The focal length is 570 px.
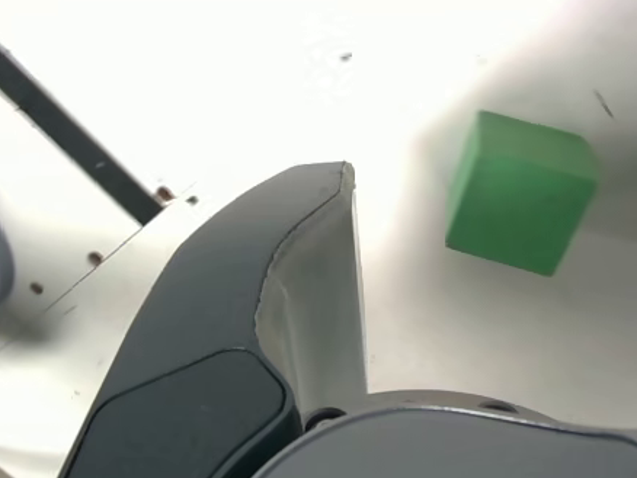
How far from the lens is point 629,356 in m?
0.250

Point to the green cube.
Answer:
(522, 191)

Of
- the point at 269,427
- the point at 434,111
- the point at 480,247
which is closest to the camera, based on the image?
the point at 269,427

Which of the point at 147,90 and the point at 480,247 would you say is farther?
the point at 147,90

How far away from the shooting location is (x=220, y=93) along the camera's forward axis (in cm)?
23.5

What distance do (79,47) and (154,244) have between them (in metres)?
0.098

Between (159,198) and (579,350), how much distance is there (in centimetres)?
20.8

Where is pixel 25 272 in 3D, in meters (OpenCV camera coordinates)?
(-0.162, 0.018, 0.323)

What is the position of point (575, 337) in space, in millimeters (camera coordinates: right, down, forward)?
(116, 45, 252)

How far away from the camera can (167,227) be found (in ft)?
0.917

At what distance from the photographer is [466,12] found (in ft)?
0.636

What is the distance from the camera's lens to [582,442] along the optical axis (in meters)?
0.055

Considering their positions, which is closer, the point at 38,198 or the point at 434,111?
the point at 434,111

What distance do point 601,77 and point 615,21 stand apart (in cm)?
1.9

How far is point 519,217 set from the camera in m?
0.184

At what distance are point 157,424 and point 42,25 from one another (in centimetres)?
22.6

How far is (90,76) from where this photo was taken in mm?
247

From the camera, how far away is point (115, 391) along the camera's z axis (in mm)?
74
